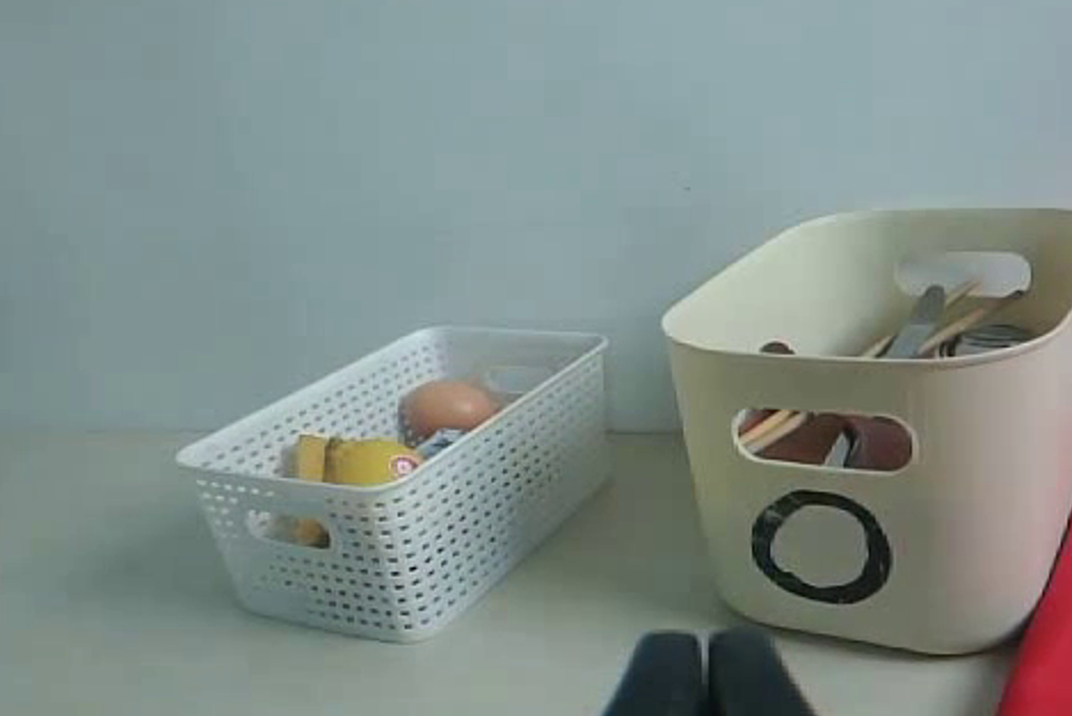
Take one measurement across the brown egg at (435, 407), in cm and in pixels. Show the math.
Actual size ≈ 5.6 cm
Opposite edges: (402, 414), (489, 398)
Size in the image = √((489 - 402)² + (414 - 398)²) = 88 px
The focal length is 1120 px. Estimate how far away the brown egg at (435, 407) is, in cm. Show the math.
Depth = focal length · actual size / size in the image = 1120 · 5.6 / 88 = 71.3 cm
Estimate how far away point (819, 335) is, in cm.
66.3
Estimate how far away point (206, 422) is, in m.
0.89
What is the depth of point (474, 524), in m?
0.58
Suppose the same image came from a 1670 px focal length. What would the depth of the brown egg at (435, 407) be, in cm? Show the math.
Depth = focal length · actual size / size in the image = 1670 · 5.6 / 88 = 106.3 cm
